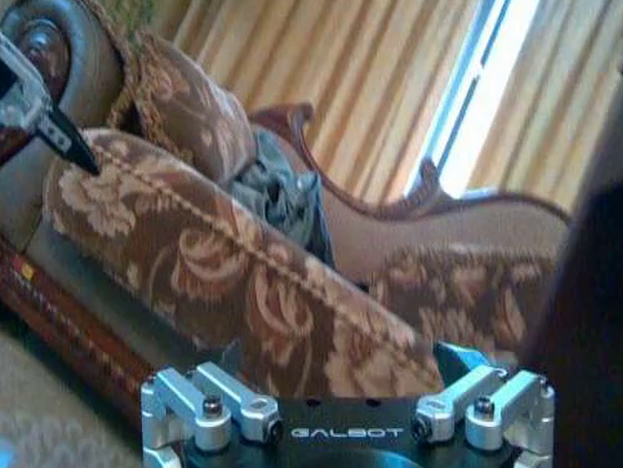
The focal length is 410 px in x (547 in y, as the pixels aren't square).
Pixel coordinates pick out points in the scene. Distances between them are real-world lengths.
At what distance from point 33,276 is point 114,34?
458 mm

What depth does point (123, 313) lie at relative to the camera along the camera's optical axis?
2.805ft

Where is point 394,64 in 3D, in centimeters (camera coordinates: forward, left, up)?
(235.7, -48.7, 74.8)

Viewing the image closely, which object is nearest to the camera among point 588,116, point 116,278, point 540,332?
point 540,332

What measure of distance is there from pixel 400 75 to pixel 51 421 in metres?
2.09

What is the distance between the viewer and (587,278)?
0.38 meters

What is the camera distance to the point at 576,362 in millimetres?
372

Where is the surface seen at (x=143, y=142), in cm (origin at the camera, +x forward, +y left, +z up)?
(88.2, 36.7, 15.0)

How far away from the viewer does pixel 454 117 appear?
2.45 meters

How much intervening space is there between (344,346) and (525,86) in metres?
2.13

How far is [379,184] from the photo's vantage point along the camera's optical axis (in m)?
2.29

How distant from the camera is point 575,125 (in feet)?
7.43

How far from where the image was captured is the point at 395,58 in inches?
92.99

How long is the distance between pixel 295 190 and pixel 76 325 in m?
0.70

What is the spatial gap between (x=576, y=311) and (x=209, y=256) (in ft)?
1.93

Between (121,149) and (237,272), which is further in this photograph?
(121,149)

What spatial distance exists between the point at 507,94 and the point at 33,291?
2362 millimetres

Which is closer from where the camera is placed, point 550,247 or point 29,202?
point 29,202

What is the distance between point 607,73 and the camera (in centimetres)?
227.0

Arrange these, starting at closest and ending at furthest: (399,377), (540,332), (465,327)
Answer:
(540,332) → (399,377) → (465,327)

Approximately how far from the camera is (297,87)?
2417mm

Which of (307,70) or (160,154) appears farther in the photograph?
(307,70)

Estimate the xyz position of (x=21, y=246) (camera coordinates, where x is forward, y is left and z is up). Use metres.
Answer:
(0.908, 0.653, -0.021)
